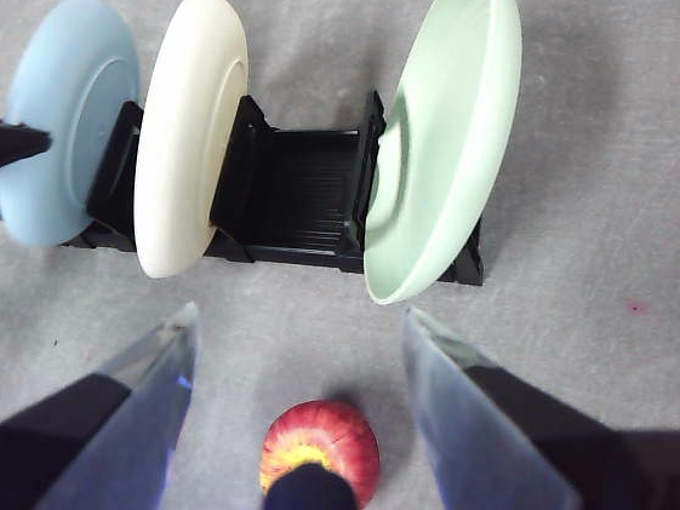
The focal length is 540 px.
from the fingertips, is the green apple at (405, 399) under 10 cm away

not in view

Depth of the apple at (320, 443) from the viewer in cm?

31.4 cm

